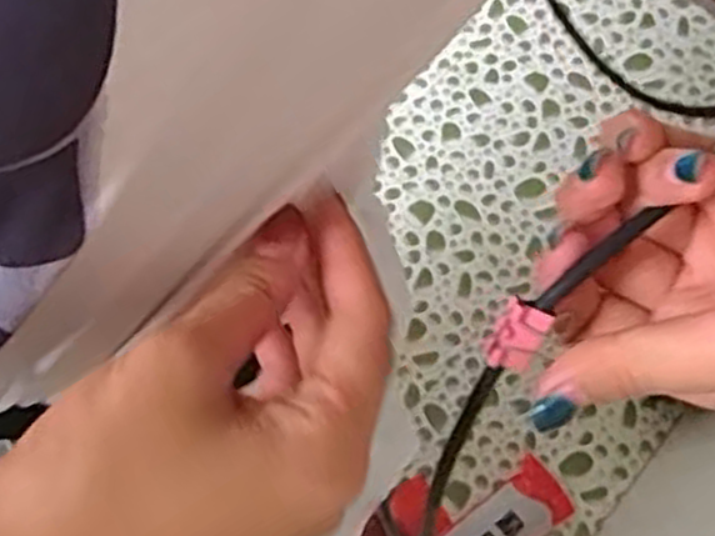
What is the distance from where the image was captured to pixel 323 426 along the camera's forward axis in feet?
0.706

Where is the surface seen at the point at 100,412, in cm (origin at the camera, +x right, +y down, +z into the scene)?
(-5.6, 3.2, 20.4)

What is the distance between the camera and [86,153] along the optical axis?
0.168 metres

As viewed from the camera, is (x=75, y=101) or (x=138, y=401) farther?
(x=138, y=401)

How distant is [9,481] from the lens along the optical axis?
0.197m

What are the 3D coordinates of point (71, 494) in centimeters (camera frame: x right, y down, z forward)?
(-6.0, 4.7, 19.6)

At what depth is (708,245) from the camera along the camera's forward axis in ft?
0.832

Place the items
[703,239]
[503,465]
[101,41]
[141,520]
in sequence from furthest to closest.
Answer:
1. [503,465]
2. [703,239]
3. [141,520]
4. [101,41]

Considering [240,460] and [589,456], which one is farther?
[589,456]

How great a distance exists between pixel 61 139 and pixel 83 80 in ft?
0.048

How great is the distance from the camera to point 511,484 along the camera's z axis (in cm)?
125.8

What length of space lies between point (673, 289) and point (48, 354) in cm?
17.1

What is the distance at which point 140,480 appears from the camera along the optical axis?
0.199m

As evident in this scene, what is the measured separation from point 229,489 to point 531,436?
1.135 m

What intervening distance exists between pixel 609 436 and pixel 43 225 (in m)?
1.221

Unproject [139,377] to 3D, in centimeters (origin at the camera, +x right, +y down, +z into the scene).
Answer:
(-4.9, 2.5, 21.0)

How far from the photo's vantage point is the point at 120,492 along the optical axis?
7.77 inches

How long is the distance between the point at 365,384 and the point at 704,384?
7.9cm

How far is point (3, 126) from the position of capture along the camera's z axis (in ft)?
0.501

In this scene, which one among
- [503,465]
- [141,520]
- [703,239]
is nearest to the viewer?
[141,520]

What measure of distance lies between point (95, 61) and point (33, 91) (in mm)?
11

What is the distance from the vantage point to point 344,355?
0.755ft

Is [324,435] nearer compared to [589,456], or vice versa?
[324,435]
